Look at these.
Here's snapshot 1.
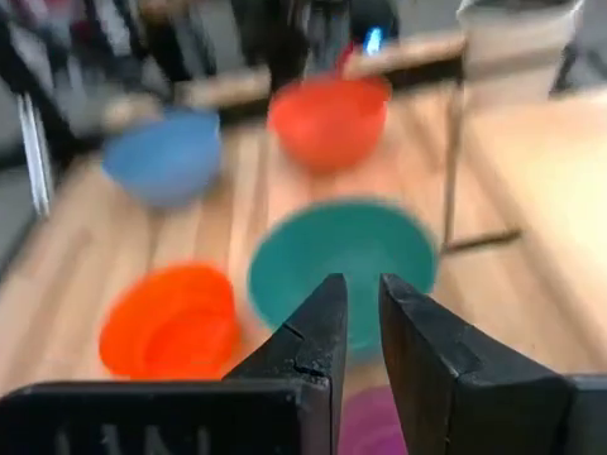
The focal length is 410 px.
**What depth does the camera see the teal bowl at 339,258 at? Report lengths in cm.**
Approximately 38.5 cm.

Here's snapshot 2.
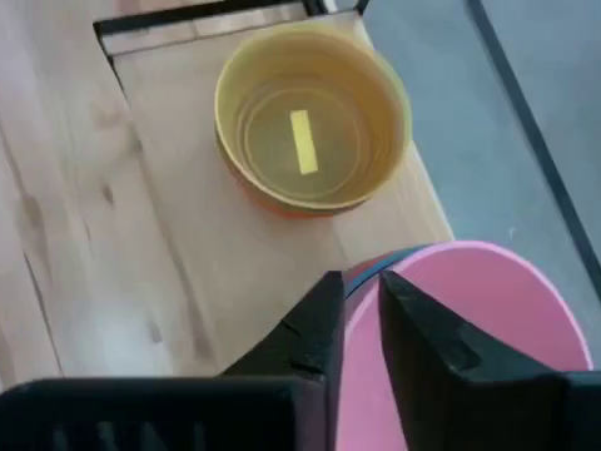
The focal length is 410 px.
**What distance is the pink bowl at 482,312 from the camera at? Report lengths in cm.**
Looks like 21.0 cm.

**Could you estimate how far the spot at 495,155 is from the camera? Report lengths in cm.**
It's 152.4 cm away.

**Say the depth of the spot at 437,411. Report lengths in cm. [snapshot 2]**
I'd estimate 6.6 cm.

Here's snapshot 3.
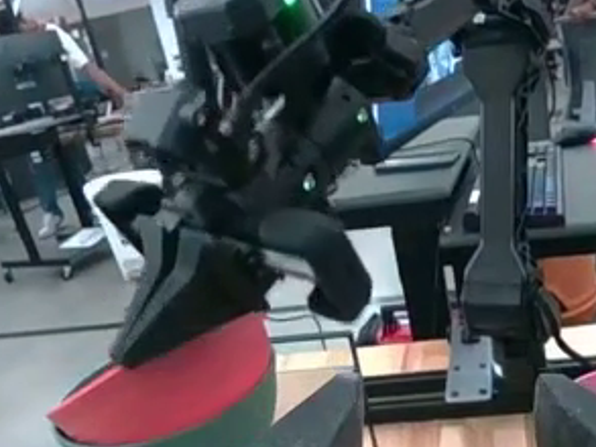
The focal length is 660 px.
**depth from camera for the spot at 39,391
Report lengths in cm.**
Roughly 305.7 cm from the viewpoint.

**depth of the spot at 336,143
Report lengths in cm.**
Maybe 39.9 cm.

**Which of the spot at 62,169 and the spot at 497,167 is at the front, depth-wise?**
It's the spot at 497,167.

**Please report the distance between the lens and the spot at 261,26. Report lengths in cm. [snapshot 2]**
It's about 32.5 cm away.

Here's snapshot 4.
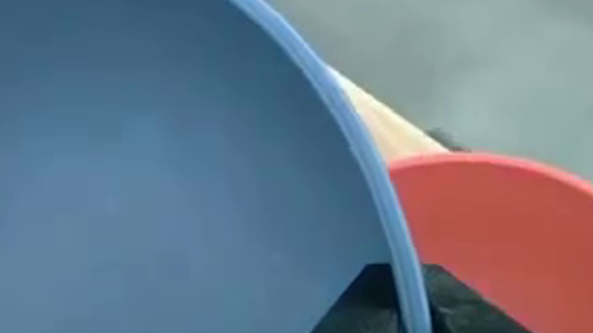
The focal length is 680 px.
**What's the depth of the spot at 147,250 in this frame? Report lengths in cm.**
Maybe 13.9 cm.

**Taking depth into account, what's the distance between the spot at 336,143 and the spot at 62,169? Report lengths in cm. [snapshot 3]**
Best guess: 471.9 cm.

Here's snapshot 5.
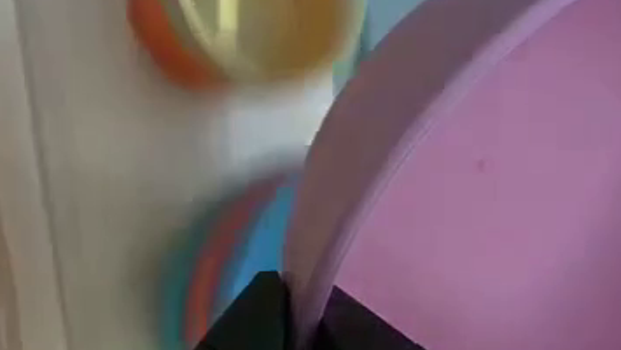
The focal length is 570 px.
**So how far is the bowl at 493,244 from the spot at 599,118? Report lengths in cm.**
It comes to 3.5 cm.

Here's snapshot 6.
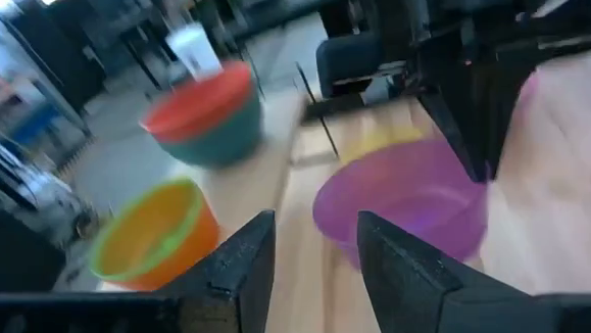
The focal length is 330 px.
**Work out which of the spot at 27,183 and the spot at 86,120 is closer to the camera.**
The spot at 27,183 is closer.

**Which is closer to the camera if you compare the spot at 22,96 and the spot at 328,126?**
I'd say the spot at 328,126.

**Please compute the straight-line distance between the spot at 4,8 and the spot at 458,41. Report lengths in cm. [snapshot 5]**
Best guess: 41.0 cm.

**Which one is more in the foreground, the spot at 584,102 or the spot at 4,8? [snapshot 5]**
Going with the spot at 584,102.

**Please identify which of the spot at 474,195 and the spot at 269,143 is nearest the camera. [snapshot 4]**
The spot at 269,143 is closer to the camera.

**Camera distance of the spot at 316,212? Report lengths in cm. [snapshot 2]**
It's about 23.8 cm away.

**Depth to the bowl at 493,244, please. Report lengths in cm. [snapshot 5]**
14.0 cm.

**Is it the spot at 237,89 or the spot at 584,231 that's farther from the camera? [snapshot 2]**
The spot at 584,231 is the more distant one.

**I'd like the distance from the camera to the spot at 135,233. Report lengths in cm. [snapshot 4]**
Roughly 14.0 cm from the viewpoint.

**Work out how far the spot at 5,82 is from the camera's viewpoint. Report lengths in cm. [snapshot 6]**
I'd say 391.7 cm.

